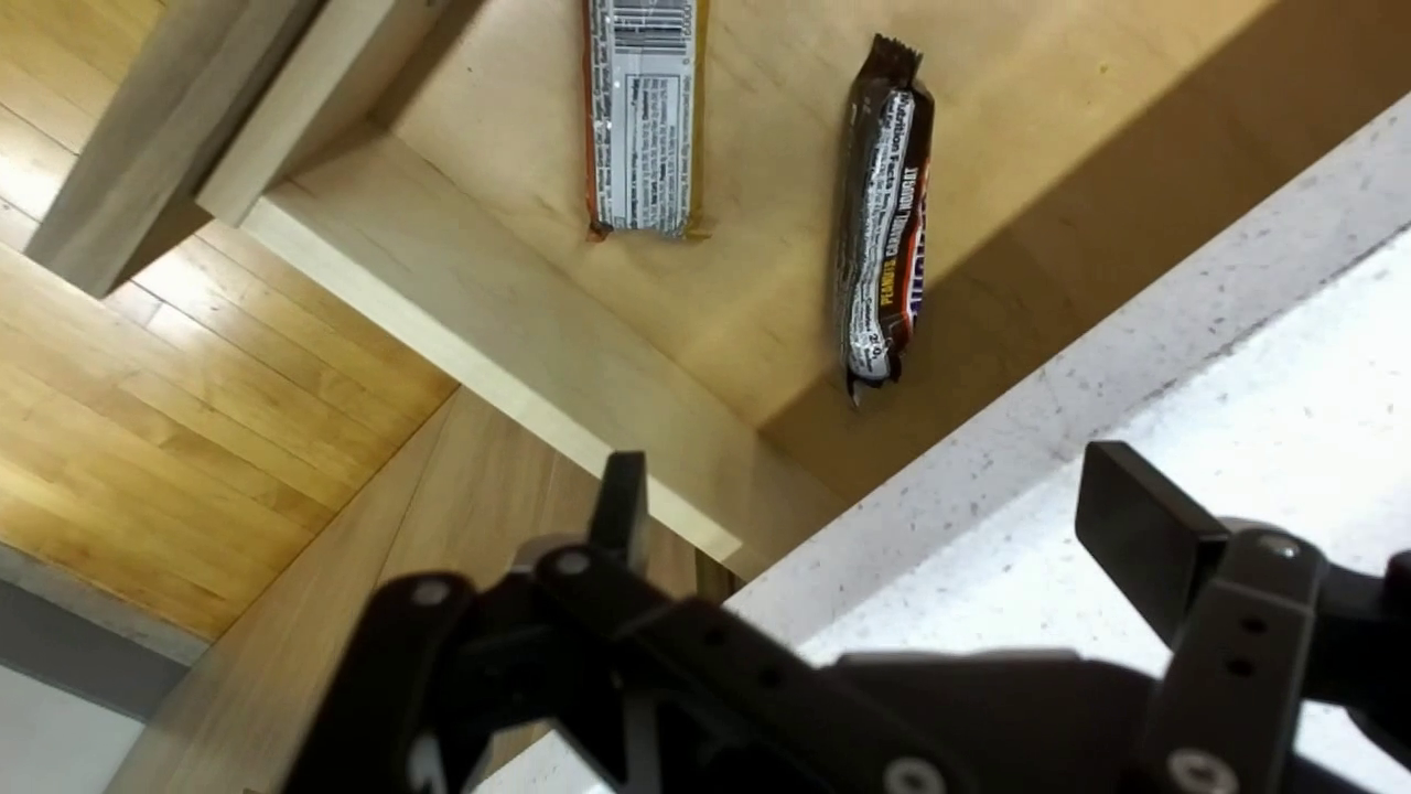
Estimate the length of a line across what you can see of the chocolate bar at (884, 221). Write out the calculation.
Actual size ≈ 3.2 cm
Endpoints: (837, 218), (923, 224)
Size in pixels = sqrt((923 - 837)^2 + (224 - 218)^2) = 86 px
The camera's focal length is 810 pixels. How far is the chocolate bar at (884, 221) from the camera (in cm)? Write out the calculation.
Depth = focal length * actual size / size in pixels = 810 * 3.2 / 86 = 30.1 cm
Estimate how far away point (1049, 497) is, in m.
0.200
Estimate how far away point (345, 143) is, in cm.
26.9
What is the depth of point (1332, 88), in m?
0.294
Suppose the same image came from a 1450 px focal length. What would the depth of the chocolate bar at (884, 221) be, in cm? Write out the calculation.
Depth = focal length * actual size / size in pixels = 1450 * 3.2 / 86 = 54.0 cm
